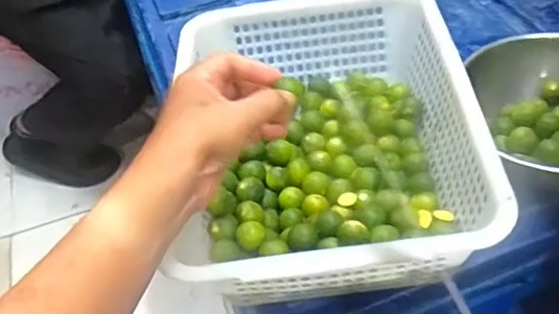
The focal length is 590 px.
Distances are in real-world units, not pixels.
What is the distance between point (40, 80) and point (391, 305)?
1081 mm

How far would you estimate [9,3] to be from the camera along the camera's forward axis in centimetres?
115.8

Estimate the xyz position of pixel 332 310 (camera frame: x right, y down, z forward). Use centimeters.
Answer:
(4.5, 12.7, 48.4)

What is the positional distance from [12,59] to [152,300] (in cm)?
61.4

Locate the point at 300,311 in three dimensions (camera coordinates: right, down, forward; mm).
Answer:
(18, 129, 490)

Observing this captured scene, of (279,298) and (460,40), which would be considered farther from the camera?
(460,40)

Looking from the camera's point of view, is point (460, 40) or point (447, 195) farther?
point (460, 40)

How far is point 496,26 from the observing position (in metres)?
0.750

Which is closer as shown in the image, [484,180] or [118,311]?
[118,311]

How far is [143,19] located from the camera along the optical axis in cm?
88.4

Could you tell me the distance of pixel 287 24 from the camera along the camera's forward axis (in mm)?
659

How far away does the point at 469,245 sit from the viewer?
430 millimetres

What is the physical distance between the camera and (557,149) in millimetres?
525

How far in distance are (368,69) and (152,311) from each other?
68.5cm

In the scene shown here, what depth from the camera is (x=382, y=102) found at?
629mm

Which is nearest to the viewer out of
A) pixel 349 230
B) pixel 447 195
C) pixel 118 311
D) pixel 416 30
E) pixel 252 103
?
pixel 118 311

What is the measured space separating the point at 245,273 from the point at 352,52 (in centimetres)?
34.4

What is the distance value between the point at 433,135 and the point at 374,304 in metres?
0.184

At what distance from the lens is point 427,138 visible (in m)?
0.581

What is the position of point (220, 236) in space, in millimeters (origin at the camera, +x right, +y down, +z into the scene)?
(-49, 68, 507)

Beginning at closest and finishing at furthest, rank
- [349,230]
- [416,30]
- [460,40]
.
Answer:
[349,230] < [416,30] < [460,40]

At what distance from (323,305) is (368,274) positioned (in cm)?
5.4

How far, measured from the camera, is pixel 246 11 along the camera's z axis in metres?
0.651
